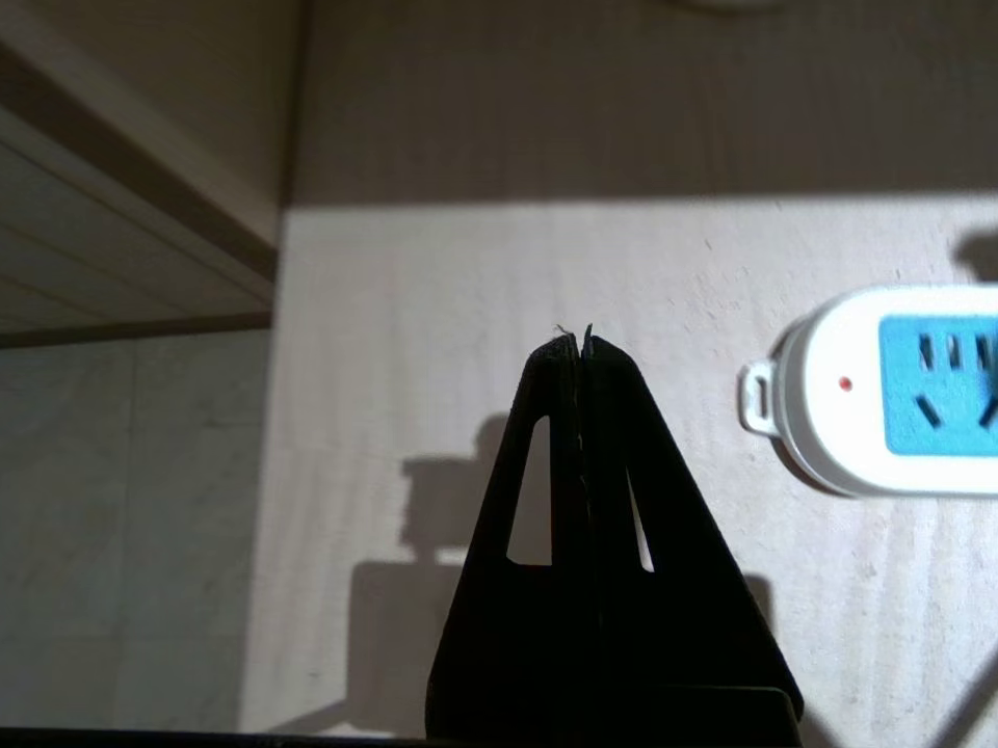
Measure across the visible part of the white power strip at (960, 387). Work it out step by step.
Physical span ≈ 5.5 cm
Opposite edges: (958, 497), (962, 284)
Span in pixels = √((962 - 958)² + (497 - 284)²) = 213 px
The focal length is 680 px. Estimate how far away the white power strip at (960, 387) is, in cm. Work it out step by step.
Distance from the camera = focal length × physical span / span in pixels = 680 × 5.5 / 213 = 17.6 cm
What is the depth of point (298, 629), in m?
0.202
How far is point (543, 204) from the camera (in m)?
0.216
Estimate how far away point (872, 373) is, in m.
0.172
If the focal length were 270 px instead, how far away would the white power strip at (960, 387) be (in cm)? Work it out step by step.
Distance from the camera = focal length × physical span / span in pixels = 270 × 5.5 / 213 = 7.0 cm
